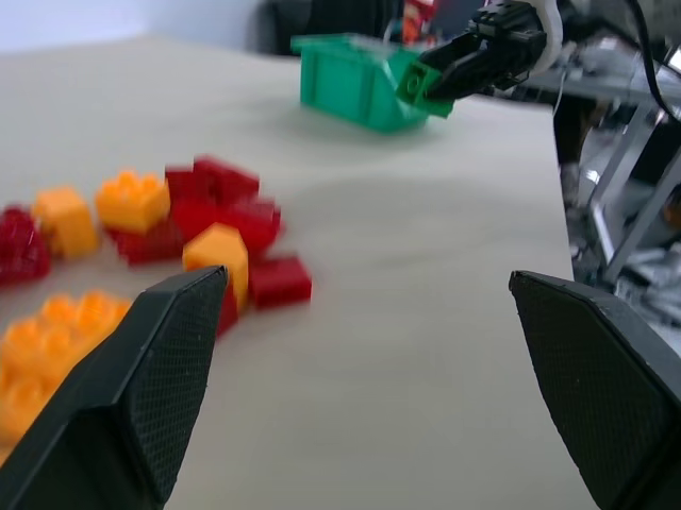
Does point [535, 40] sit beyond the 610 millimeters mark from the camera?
no
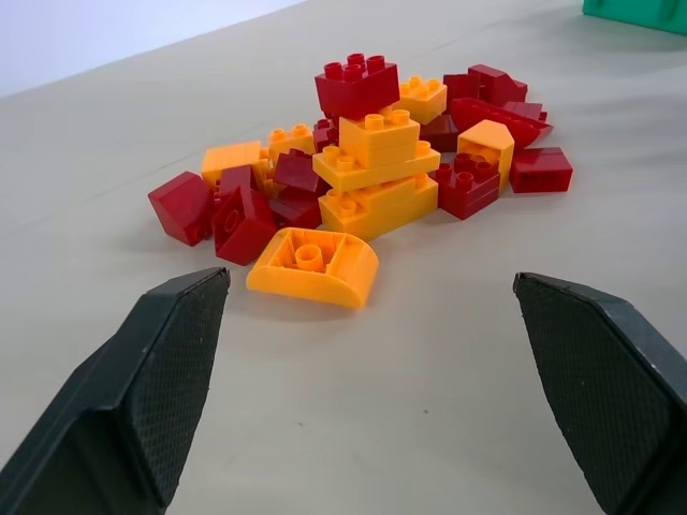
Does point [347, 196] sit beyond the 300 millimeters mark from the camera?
no
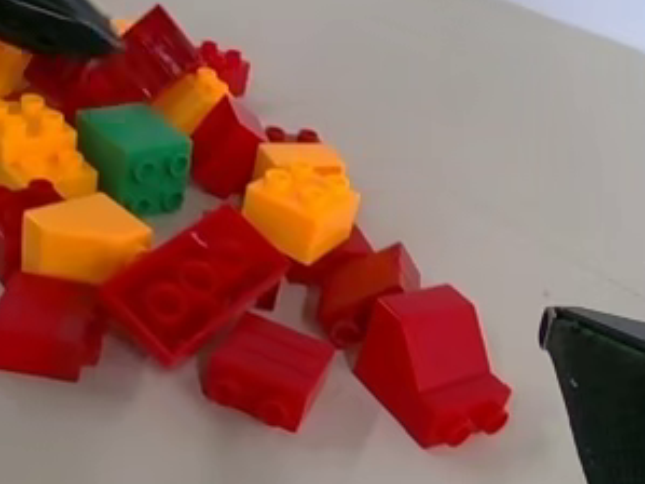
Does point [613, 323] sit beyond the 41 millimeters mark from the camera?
yes
